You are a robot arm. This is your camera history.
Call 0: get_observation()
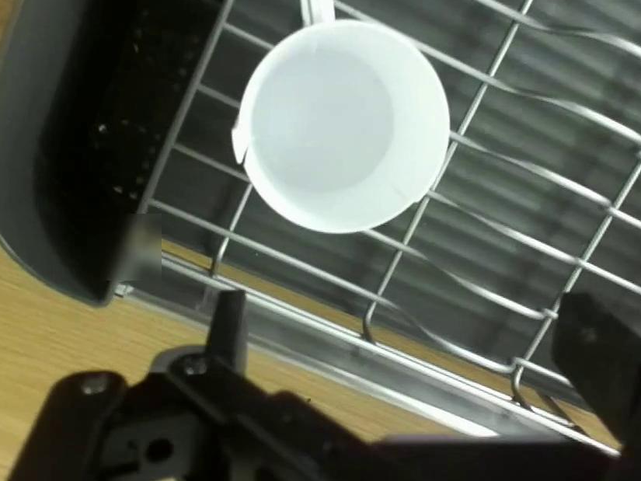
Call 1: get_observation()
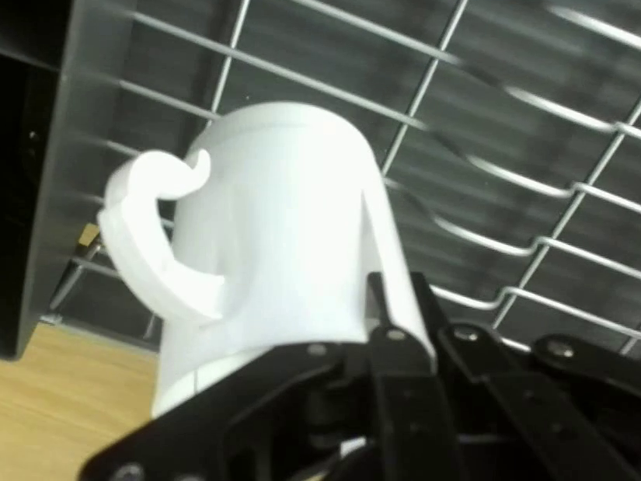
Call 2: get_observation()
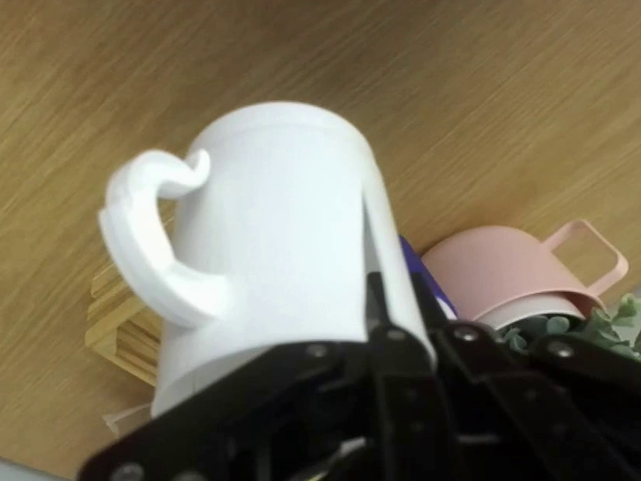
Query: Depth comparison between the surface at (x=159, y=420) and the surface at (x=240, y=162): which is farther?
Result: surface at (x=240, y=162)
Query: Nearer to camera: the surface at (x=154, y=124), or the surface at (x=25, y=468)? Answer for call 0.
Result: surface at (x=25, y=468)
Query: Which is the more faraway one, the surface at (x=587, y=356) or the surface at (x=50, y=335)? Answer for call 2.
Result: surface at (x=50, y=335)
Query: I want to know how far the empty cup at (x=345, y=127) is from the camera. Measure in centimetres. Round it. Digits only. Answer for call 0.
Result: 26
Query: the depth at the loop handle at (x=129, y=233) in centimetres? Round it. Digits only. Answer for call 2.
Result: 12
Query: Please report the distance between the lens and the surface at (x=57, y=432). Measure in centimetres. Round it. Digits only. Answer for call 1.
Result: 43
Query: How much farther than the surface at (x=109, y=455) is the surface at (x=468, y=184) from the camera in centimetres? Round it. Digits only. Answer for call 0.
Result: 21
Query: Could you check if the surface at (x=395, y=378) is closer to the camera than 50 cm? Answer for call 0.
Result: Yes.
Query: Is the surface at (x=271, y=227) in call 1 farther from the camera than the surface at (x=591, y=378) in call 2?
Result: Yes.
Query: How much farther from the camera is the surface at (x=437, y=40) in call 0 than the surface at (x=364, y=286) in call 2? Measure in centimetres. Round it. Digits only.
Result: 14
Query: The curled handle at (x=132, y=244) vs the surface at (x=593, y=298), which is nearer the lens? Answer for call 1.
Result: curled handle at (x=132, y=244)
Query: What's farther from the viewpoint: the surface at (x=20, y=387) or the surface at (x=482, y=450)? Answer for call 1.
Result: surface at (x=20, y=387)
